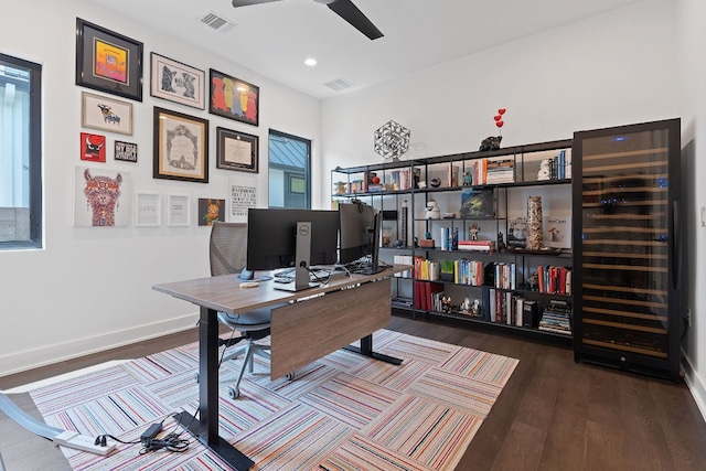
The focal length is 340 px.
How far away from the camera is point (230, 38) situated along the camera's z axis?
3492 mm

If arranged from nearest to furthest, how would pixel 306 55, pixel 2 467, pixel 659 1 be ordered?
pixel 2 467, pixel 659 1, pixel 306 55

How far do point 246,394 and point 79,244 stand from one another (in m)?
2.00

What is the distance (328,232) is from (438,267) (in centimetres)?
204

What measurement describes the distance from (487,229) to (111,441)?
360cm

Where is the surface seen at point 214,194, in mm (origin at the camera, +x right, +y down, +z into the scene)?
(-1584, -467, 3850)

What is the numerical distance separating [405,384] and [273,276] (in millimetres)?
1216

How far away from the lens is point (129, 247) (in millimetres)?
3186

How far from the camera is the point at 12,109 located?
2639 mm

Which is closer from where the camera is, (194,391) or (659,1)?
(194,391)

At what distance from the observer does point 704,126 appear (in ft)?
6.87

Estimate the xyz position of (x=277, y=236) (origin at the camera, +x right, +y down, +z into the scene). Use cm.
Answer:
(-44, 1, 195)

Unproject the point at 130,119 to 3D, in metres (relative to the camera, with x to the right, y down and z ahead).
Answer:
(-2.08, -1.09, 3.15)

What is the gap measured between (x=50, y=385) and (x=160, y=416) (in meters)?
1.03

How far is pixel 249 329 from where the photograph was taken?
2.18 metres

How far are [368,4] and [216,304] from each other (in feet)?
9.25

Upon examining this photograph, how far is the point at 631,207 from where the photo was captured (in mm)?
2588

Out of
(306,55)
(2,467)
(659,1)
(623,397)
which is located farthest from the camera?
(306,55)

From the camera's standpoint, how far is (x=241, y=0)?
8.03 ft

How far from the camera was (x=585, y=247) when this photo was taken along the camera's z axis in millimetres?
2744

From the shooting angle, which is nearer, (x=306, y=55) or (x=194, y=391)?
(x=194, y=391)

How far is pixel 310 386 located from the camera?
2.36 meters

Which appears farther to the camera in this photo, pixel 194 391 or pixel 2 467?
pixel 194 391
